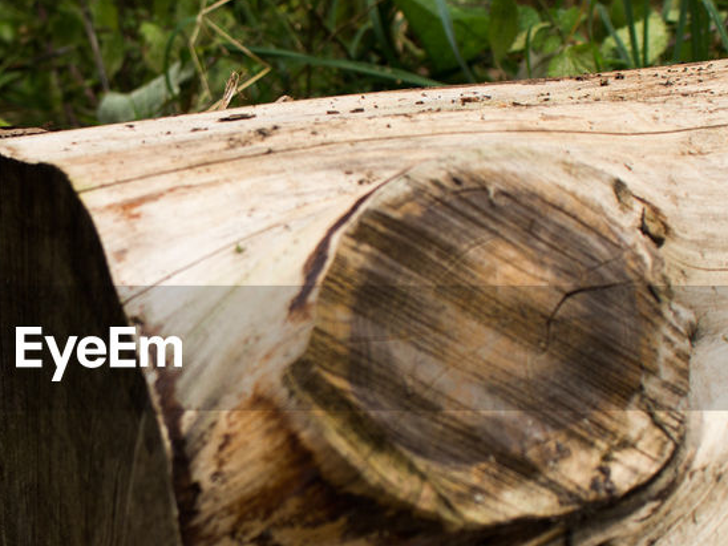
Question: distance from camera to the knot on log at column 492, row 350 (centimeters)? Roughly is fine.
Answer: 56 cm

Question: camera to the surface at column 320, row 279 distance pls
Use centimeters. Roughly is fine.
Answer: 54 cm

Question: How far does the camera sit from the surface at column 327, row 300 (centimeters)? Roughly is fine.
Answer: 54 cm

